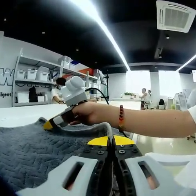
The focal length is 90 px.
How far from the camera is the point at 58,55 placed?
2.937 metres

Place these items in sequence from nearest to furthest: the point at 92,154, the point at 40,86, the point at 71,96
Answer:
the point at 92,154 < the point at 71,96 < the point at 40,86

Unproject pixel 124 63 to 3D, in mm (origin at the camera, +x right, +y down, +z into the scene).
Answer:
(1411, -1865, 4274)

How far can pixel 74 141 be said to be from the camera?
7.37 inches

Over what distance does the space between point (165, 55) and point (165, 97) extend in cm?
266.4

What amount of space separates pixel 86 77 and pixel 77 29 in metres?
2.363

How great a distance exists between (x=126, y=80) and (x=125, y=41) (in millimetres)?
3073

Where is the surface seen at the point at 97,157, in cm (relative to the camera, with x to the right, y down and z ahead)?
(-0.2, 5.1, 6.2)

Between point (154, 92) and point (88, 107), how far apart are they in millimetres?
5669

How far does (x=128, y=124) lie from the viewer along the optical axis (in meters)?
0.191

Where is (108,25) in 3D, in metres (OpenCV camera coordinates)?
(0.212, -2.120, 1.837)

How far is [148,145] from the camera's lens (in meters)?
1.296

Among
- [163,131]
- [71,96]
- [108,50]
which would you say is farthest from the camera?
[108,50]

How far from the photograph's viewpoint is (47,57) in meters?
2.523

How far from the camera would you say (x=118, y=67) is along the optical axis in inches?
211.00

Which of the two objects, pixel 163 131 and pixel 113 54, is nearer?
pixel 163 131

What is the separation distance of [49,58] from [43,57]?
27.8 centimetres

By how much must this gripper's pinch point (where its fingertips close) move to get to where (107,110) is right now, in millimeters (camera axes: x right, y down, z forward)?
(10, -18, 91)

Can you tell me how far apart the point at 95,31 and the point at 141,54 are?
8.388ft

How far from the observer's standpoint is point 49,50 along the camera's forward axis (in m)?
2.556

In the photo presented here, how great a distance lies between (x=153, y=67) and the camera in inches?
176.62

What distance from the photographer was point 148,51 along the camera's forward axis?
118.82 inches

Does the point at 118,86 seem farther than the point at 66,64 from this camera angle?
Yes

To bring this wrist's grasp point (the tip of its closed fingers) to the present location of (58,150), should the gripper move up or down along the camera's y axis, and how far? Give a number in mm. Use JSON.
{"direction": "down", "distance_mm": 60}

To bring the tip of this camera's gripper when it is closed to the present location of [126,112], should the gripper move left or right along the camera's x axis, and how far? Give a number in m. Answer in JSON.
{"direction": "right", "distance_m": 0.056}

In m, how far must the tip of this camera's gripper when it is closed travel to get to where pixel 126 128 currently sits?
0.091
